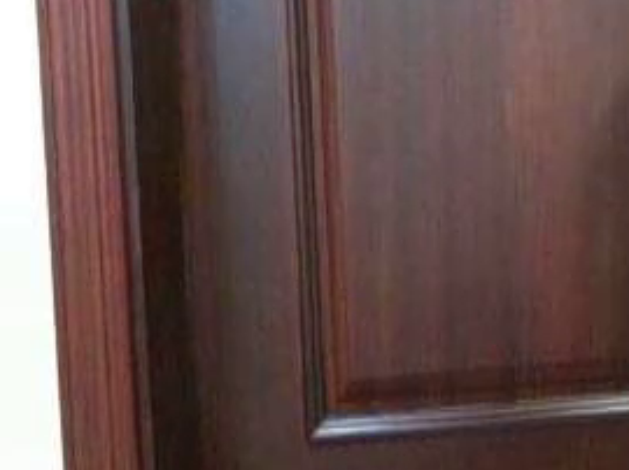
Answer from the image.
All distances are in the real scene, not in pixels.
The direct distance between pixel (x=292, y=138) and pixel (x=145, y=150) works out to 15cm.
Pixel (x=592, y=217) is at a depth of 79cm.
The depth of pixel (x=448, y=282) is 83cm.
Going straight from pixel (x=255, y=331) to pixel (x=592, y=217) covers 38cm.
